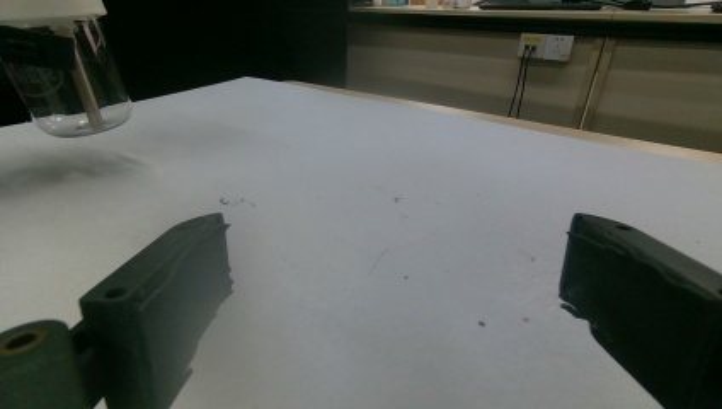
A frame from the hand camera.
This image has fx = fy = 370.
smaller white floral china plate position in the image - no smaller white floral china plate in view
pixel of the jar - [74, 89]
